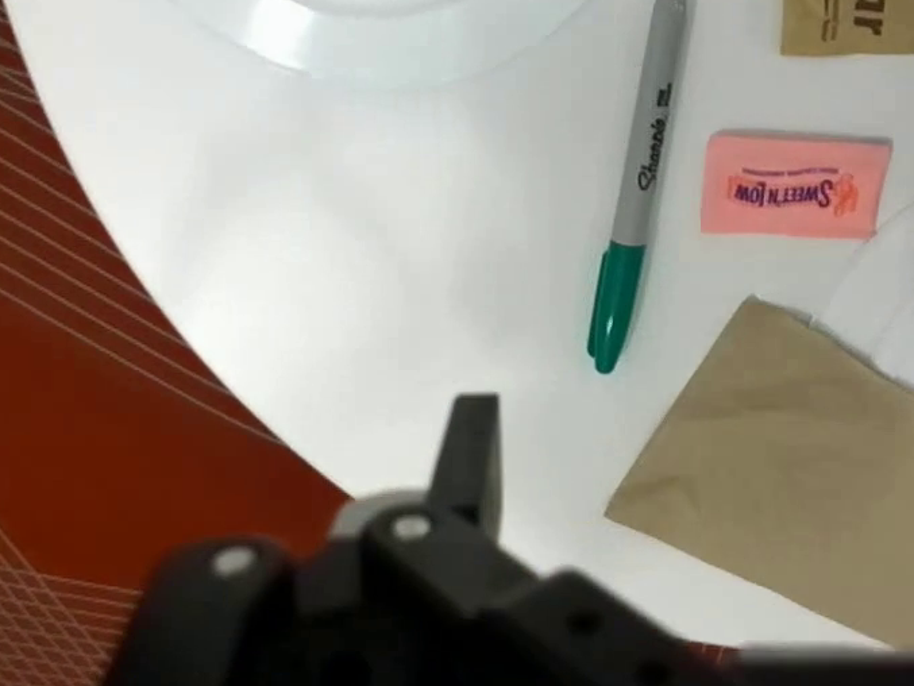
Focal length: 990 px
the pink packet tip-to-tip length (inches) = 2.5
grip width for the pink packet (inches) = 1.4
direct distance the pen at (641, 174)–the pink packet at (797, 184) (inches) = 2.2
